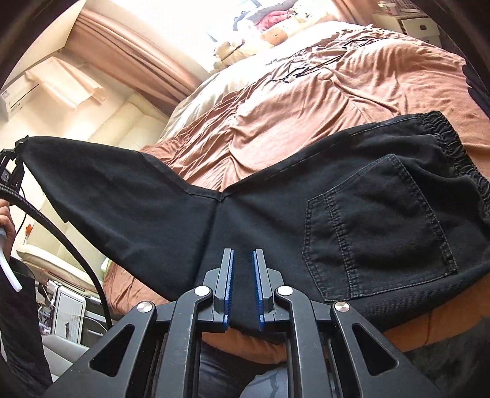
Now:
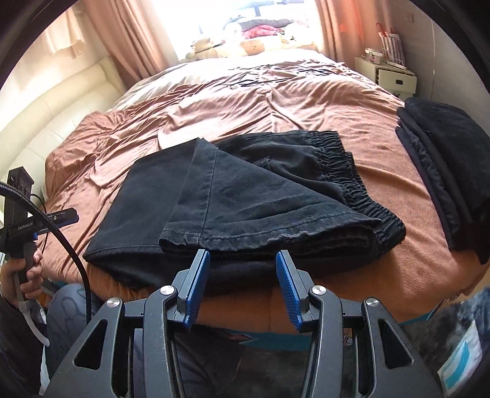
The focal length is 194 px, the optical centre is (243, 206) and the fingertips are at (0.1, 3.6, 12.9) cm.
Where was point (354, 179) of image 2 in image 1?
[472, 164]
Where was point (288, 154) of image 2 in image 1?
[414, 148]
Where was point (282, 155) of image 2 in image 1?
[408, 150]
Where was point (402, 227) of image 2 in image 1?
out of view
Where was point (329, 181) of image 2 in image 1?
[459, 173]
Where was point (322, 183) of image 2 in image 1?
[460, 179]
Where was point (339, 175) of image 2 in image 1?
[462, 164]
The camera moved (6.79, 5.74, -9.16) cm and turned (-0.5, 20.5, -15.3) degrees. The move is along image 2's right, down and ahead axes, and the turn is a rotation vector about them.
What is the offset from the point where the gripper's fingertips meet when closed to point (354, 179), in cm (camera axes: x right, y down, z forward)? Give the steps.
In image 1: (472, 164)
Lens distortion: too large to triangulate
Depth ≈ 24.5 cm
Right of the camera ≈ 16.0 cm
Down from the camera ≈ -3.9 cm
From the fingertips = (right, down, depth) - fingertips = (16.0, -3.9, 24.5) - (0.1, 3.6, 12.9) = (15.9, -7.5, 11.6) cm
Would closing now pinch that exact spot? no
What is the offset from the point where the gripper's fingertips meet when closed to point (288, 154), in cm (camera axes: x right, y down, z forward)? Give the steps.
In image 1: (414, 148)
Lens distortion: too large to triangulate
Depth ≈ 29.6 cm
Right of the camera ≈ 7.2 cm
Down from the camera ≈ -8.3 cm
From the fingertips = (right, down, depth) - fingertips = (7.2, -8.3, 29.6) - (0.1, 3.6, 12.9) = (7.1, -11.9, 16.7) cm
Would closing now pinch that exact spot? no
